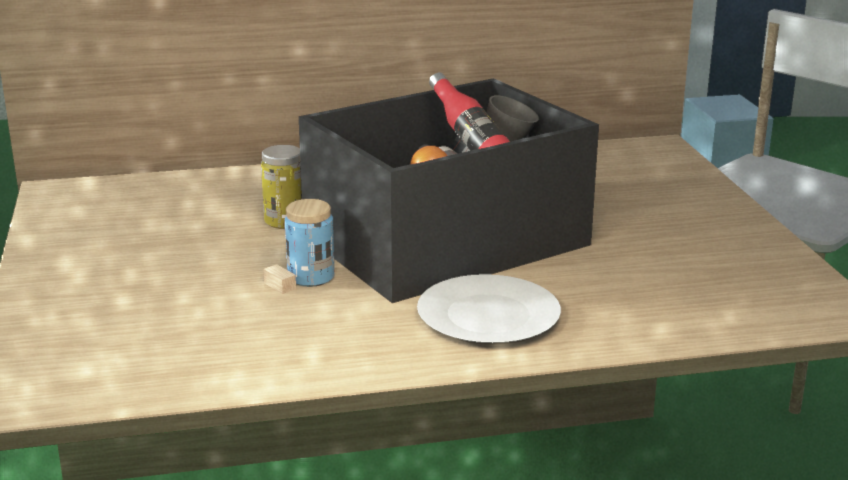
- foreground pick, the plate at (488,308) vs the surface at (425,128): the plate at (488,308)
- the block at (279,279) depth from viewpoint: 6.2 ft
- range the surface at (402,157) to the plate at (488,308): 1.3 ft
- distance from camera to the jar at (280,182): 6.8 ft
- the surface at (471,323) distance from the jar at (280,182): 1.6 ft
